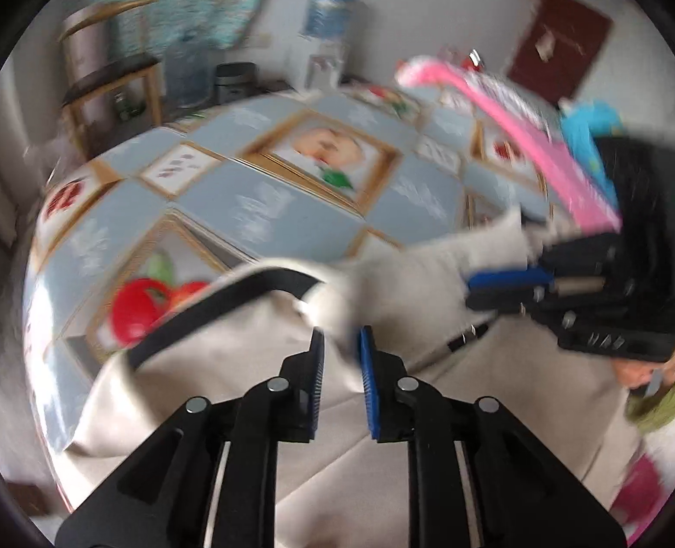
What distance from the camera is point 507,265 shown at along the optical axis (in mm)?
177

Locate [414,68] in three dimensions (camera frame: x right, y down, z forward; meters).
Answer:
(0.195, -0.527, 0.512)

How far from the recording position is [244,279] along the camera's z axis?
0.13 meters

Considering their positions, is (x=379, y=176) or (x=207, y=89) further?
(x=207, y=89)

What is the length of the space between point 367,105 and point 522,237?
11.02 inches

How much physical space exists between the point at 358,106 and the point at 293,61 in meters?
1.50

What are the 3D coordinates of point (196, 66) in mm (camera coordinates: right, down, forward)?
(-752, -1093, 929)

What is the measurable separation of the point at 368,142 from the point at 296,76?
154.3 centimetres

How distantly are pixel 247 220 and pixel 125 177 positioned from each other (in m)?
0.15

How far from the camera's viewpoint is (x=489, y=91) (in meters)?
0.52

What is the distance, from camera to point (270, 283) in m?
0.13

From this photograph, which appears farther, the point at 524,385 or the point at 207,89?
the point at 207,89

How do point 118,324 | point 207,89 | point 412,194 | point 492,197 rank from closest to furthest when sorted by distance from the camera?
point 118,324
point 412,194
point 492,197
point 207,89

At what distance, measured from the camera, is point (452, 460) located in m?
0.05

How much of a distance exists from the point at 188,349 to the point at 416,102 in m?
0.48

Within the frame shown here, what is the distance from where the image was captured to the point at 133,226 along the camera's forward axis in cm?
16.0

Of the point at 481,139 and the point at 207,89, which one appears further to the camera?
the point at 207,89

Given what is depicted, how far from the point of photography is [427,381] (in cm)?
13.1

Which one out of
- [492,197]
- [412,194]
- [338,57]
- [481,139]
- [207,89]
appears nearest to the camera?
[412,194]

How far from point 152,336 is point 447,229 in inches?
9.33

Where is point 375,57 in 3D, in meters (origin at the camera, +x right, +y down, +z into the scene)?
(0.272, -1.596, 1.467)

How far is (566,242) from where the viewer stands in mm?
142

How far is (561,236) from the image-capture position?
24.0cm
